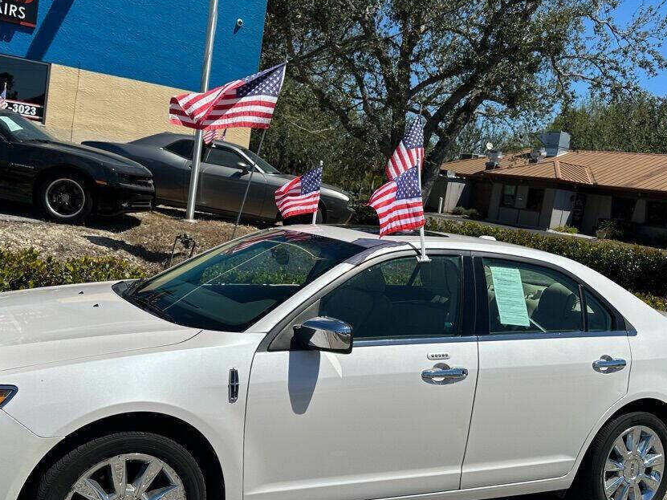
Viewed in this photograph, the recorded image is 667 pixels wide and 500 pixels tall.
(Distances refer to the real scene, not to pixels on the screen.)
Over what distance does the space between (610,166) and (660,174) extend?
385 cm

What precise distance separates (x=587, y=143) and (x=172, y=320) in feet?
205

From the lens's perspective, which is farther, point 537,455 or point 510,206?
point 510,206

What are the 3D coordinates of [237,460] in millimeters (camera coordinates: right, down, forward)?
(-411, 902, 3436)

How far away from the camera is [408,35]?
72.3 feet

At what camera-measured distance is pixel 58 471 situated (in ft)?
10.0

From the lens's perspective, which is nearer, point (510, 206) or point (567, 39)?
point (567, 39)

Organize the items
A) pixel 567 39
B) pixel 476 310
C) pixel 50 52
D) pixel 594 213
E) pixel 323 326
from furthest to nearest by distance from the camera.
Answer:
pixel 594 213
pixel 567 39
pixel 50 52
pixel 476 310
pixel 323 326

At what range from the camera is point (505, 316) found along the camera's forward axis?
4288 millimetres

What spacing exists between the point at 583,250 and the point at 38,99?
11.1 m

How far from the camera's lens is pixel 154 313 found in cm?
391

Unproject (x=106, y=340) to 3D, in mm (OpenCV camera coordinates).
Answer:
(-974, 389, 3389)

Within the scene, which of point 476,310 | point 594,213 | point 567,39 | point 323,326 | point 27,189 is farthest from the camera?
point 594,213

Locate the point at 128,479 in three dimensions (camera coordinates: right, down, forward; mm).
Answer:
(-840, 937, 3246)

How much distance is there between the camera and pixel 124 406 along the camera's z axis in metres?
3.15

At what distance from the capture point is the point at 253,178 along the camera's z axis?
1341 cm

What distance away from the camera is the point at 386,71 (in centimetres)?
2282

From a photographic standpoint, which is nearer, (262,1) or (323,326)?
(323,326)

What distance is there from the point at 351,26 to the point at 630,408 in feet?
66.3

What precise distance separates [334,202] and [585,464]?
9.45m

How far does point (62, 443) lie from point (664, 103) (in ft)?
142

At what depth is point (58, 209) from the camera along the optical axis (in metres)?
10.2

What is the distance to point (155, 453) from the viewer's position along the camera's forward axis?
325cm
